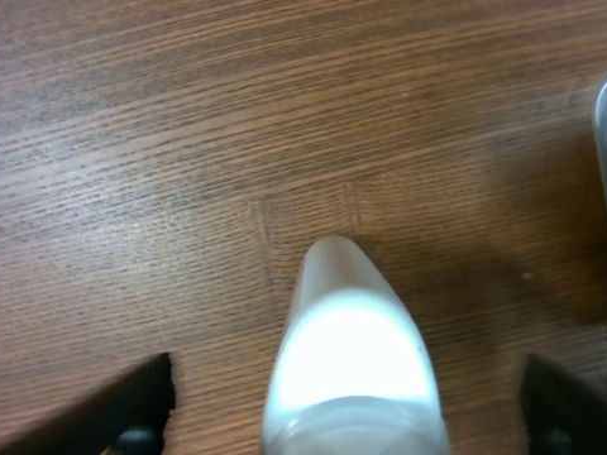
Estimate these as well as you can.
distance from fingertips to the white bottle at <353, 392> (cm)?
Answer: 1.9
